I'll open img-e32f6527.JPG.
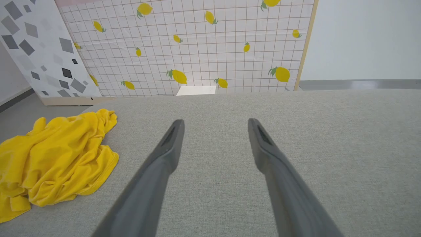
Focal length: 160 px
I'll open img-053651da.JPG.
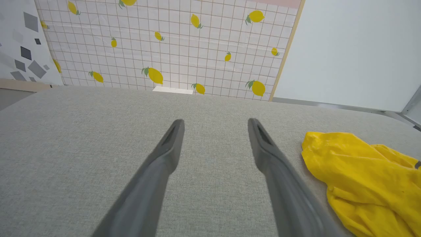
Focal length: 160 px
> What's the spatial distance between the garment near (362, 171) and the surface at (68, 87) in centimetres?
59.4cm
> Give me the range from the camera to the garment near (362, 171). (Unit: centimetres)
18.3cm
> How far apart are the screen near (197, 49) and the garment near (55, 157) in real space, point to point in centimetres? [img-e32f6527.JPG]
75.5cm
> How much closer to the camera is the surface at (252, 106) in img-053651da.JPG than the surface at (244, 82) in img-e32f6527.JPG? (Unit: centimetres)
53.7cm
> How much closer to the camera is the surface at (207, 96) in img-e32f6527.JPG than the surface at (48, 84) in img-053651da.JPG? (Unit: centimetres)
47.7cm
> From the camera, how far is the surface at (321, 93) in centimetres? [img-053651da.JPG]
112.4cm
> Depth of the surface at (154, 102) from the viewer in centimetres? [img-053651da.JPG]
35.2cm
